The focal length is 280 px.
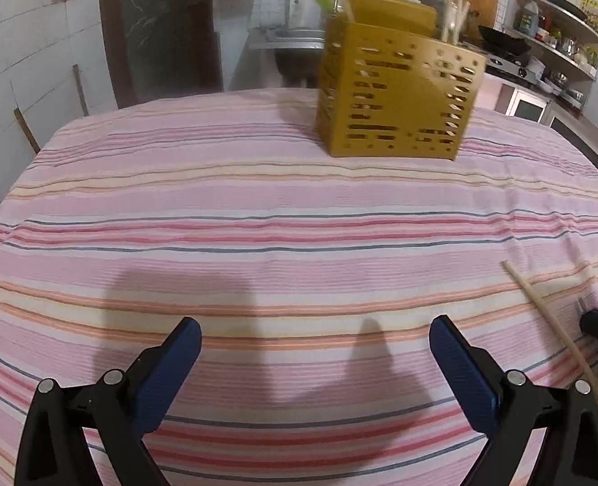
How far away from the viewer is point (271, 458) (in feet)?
0.330

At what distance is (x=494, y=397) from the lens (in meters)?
0.055

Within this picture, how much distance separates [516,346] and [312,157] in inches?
9.11

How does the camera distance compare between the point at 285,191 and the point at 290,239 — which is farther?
the point at 285,191

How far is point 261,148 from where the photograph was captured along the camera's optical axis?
26.0 cm

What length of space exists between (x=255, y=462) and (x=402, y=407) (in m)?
0.078

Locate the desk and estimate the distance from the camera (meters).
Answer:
(269,234), 0.190 meters

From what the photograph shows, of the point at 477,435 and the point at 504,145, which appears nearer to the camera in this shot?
the point at 477,435

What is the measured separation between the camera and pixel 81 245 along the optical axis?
0.570 ft

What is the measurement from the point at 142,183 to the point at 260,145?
0.120m

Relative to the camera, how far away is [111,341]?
0.431 ft

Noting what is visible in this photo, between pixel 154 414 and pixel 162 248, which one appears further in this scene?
pixel 162 248

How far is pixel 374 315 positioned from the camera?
0.153m

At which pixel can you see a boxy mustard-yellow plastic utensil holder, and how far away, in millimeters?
(397,99), 217 millimeters

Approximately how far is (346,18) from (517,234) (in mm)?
248

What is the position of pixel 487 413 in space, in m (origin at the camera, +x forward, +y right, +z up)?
(0.055, 0.053, -0.050)

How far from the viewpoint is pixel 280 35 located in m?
0.845

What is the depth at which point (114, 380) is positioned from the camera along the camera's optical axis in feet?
0.209

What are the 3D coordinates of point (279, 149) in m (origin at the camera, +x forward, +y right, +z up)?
(0.259, -0.019, 0.091)
